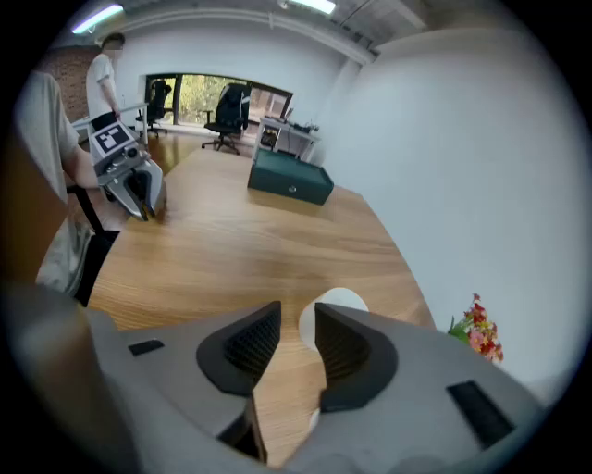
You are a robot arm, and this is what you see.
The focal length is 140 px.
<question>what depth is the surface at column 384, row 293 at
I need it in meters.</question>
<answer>0.294</answer>
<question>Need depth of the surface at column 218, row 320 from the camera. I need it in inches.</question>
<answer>2.6</answer>
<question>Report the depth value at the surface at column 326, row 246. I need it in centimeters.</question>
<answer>32.3</answer>
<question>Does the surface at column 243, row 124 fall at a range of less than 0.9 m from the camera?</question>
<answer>No.</answer>
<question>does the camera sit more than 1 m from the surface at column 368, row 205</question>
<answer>No.</answer>
